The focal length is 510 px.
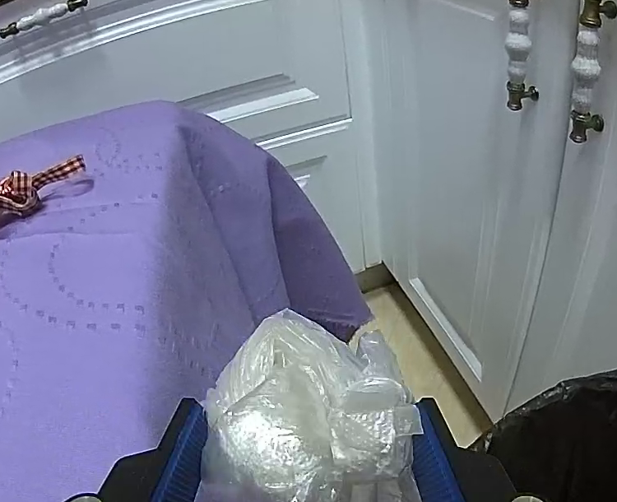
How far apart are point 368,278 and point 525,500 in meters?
0.919

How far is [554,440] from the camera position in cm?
21.3

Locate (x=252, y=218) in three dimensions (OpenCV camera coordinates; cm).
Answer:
(-4.3, -2.6, 39.6)

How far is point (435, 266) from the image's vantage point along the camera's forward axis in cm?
75.2

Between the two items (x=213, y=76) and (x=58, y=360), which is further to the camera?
(x=213, y=76)

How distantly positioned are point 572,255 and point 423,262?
0.376 metres

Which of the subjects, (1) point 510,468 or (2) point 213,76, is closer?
(1) point 510,468

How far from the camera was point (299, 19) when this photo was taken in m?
0.654

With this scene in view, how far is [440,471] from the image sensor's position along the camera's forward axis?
0.086 metres

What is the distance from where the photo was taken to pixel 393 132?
2.408 feet

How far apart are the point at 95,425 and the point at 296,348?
0.073 m

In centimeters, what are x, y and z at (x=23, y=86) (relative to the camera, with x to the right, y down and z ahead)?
(-37.3, -22.2, 57.0)

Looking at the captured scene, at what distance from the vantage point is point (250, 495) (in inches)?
4.01

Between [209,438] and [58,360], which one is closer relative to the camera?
[209,438]

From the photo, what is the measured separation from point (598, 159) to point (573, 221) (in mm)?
73

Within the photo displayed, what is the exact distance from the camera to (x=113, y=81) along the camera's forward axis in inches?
24.20

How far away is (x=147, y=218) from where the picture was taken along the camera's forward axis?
0.236 meters
